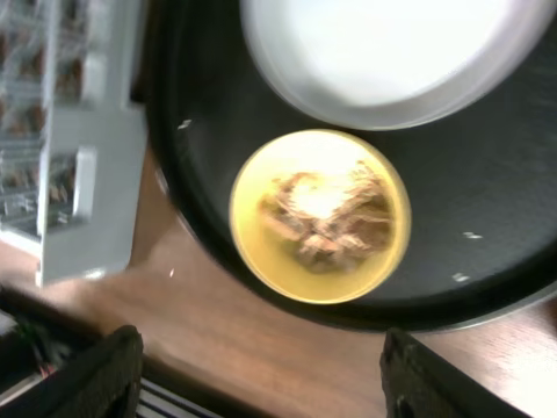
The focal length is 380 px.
Prompt: So how far away from us is the spot at pixel (532, 86) in this picture?
a: 55.0 cm b: 24.9 cm c: 37.0 cm
Response: b

Prompt: What's the range from the camera to the spot at pixel (138, 30)?
a: 174.4 cm b: 96.7 cm c: 29.7 cm d: 53.6 cm
Response: c

Prompt: If I'm looking through this camera, how far away is the spot at pixel (22, 17)?
a: 18.6 cm b: 32.5 cm
Response: b

